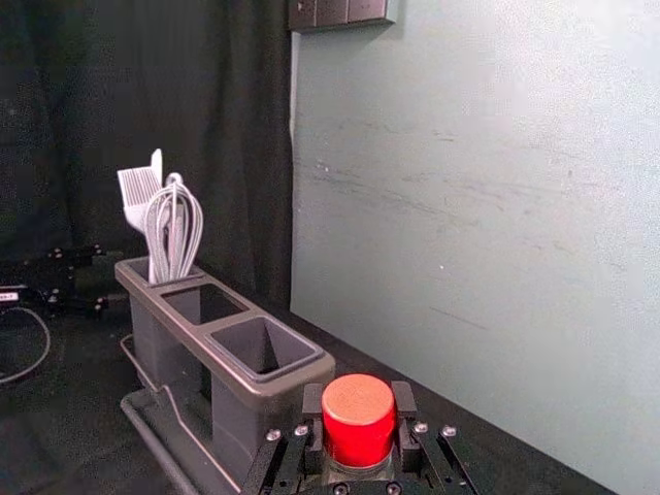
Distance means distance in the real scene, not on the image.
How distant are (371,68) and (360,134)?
5.08 inches

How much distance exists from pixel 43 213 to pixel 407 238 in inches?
28.06

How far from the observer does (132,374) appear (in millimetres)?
464

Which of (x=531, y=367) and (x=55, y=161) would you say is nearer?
(x=531, y=367)

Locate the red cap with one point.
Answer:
(357, 418)

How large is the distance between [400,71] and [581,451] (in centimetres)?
73.0

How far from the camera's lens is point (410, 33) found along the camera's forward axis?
72.8 centimetres

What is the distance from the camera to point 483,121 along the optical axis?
26.43 inches

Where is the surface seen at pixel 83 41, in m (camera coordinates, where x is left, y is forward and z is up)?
(0.454, 0.742, 0.382)

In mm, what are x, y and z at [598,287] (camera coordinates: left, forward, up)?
(-402, 601, -58)

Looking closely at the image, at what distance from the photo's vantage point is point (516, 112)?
63.4 centimetres

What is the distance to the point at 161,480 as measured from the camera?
341 millimetres

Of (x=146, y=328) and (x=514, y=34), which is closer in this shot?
(x=146, y=328)

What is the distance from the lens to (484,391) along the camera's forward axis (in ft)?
2.51

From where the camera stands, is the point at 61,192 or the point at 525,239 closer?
the point at 525,239

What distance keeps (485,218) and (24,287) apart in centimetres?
65.7

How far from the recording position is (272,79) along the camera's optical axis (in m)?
0.92

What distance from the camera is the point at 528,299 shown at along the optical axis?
675 millimetres
